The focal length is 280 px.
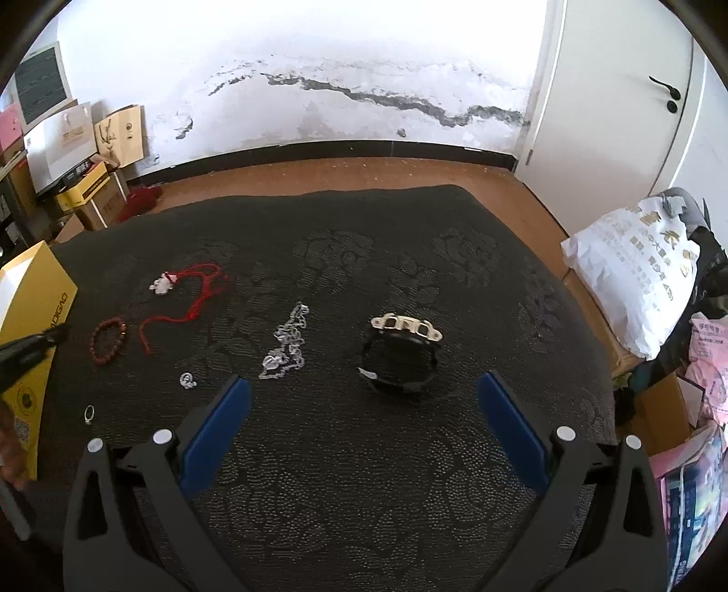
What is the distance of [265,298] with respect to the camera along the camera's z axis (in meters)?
0.26

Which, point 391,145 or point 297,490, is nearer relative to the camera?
point 297,490

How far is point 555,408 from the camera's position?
201 mm

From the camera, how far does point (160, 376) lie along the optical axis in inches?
8.02

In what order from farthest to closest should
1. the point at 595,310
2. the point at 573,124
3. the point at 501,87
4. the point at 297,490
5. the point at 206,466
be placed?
1. the point at 501,87
2. the point at 573,124
3. the point at 595,310
4. the point at 297,490
5. the point at 206,466

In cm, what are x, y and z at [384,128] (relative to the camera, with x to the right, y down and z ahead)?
(10.2, -91.6, 130.4)

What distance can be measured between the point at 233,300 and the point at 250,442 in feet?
0.47

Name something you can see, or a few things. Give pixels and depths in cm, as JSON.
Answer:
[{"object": "black watch", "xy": [401, 355], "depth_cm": 20.7}, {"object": "dark patterned cloth", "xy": [364, 478], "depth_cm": 17.1}]

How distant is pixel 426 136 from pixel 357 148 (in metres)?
0.39

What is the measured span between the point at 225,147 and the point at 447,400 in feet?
5.30

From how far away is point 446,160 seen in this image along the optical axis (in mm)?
1469

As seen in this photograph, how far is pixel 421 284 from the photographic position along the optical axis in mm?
285

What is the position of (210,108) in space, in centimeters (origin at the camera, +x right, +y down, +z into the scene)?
(-81.3, -99.2, 103.9)

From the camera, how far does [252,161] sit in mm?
1337

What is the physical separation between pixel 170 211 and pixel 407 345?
1.407ft

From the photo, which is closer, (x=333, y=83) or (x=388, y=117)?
(x=333, y=83)

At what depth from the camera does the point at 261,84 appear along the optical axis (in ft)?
3.32

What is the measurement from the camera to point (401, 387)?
0.19 m
